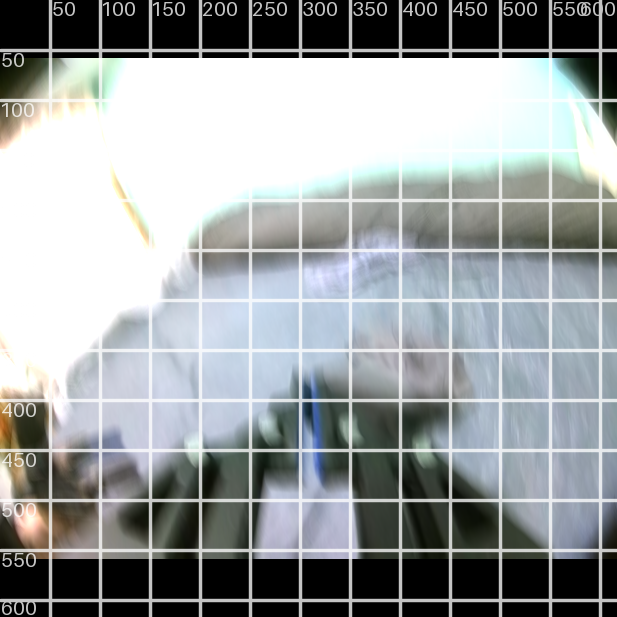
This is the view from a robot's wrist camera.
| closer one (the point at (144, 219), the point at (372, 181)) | The point at (372, 181) |
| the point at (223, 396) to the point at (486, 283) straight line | 57.5 cm |
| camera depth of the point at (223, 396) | 40.9 cm |
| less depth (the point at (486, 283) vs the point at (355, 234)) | The point at (486, 283) |
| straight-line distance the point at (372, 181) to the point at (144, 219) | 177.1 cm |
